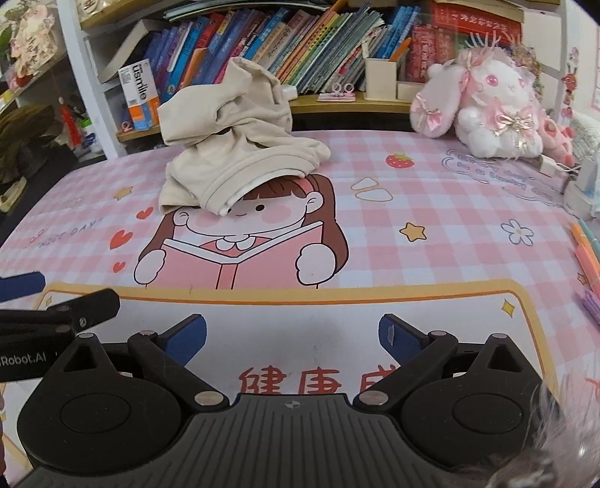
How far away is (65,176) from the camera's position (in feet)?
1.699

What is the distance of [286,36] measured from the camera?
399mm

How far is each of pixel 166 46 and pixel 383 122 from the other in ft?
1.488

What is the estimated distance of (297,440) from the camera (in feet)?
0.144

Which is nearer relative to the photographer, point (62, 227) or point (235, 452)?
point (235, 452)

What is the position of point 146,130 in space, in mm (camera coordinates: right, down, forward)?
(-293, -243, 481)

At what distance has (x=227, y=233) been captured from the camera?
10.49 inches

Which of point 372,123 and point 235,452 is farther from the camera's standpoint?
point 372,123

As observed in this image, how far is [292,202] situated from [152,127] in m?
0.388

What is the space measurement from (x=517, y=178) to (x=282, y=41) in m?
0.448

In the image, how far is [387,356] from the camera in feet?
0.536

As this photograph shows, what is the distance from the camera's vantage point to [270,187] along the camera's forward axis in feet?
1.031

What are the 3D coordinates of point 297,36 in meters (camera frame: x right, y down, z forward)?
(0.013, -0.381, 0.397)

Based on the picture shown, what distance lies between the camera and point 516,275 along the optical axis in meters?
0.186

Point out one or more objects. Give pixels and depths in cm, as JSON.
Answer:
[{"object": "cream garment", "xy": [233, 146], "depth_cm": 28.4}, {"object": "plush rabbit", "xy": [487, 109], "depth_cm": 28.4}, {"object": "mat", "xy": [449, 210], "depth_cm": 25.4}]

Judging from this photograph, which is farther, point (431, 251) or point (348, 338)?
point (431, 251)

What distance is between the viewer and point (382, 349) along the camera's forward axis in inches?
6.58

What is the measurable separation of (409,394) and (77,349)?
97mm
